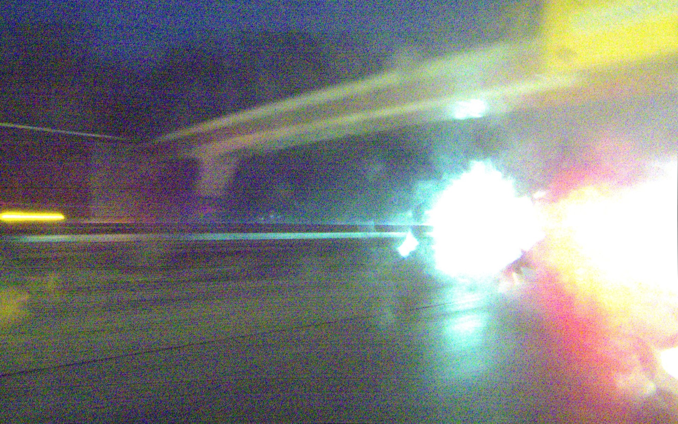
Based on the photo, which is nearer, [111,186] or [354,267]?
[354,267]

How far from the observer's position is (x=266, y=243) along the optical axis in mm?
9893

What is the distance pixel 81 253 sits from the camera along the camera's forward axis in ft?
26.4

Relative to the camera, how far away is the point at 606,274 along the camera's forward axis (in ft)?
30.9

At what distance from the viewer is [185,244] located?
8.77m

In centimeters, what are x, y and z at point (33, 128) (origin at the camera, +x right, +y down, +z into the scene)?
(-1136, -306, 1280)

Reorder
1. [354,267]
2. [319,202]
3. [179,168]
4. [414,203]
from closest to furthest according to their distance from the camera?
1. [354,267]
2. [319,202]
3. [179,168]
4. [414,203]

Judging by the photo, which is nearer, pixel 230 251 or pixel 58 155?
pixel 230 251

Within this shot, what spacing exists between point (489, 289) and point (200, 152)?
25.5 m

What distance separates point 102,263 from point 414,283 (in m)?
7.20

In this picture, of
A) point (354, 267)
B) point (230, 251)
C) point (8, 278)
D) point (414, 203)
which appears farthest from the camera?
point (414, 203)

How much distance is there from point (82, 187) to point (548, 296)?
15.9 m

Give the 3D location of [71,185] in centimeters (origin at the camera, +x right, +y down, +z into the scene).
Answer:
(-1039, -109, 1339)

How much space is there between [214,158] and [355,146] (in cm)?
2052

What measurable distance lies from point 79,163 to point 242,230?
7.57 metres

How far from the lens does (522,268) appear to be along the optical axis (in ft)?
32.8

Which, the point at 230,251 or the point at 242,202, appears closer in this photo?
the point at 230,251

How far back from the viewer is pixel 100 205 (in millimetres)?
13876

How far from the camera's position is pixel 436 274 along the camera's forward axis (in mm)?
9037

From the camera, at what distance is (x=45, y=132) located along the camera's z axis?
1300cm

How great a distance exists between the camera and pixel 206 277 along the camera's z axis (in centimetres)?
842

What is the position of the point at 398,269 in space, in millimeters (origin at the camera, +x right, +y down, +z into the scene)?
(1620, 1482, 9813)

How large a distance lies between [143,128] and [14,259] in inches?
327
